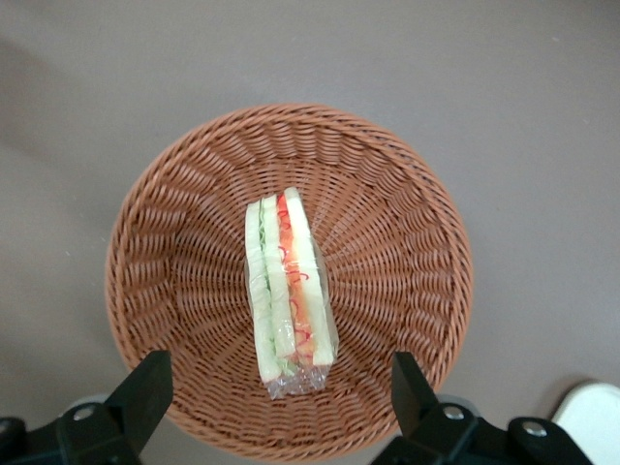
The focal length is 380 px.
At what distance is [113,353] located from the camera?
35.7 centimetres

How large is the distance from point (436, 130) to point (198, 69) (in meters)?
0.22

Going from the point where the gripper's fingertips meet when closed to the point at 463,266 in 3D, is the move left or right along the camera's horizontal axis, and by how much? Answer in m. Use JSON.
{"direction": "right", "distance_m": 0.130}

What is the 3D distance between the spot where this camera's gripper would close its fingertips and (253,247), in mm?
125

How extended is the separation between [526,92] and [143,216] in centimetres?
35.0

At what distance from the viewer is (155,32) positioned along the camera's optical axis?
0.33 m

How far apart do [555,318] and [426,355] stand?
0.15 meters

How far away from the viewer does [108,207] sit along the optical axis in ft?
1.12

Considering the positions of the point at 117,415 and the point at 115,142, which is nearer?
the point at 117,415

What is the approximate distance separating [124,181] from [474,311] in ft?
1.14

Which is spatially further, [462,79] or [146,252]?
[462,79]

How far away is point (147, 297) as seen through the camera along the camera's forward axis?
1.048 feet

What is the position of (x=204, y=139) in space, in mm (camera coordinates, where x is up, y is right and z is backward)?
(73, -81, -282)

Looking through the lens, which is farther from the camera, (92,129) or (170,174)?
(92,129)

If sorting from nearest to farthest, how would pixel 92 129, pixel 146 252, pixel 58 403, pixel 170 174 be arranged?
pixel 170 174, pixel 146 252, pixel 92 129, pixel 58 403

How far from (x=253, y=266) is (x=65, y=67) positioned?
0.829 ft

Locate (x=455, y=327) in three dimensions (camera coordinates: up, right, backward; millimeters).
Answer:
(-72, 114, -300)

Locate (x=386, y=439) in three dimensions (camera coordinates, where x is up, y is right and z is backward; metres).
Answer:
(-0.199, 0.072, -0.369)

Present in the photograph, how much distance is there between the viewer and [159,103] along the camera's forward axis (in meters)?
0.33

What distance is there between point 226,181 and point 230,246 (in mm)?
57

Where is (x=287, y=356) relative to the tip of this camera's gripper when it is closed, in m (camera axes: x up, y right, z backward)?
(-0.019, -0.003, -0.062)

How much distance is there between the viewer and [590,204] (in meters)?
0.35

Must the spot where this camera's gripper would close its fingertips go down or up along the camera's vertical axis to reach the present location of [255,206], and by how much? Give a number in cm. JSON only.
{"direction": "up", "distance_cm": 7.7}

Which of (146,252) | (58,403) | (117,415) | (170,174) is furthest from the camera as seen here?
(58,403)

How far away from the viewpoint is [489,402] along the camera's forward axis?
14.56 inches

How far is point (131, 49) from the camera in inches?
12.93

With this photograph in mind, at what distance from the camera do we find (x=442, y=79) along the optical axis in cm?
33.6
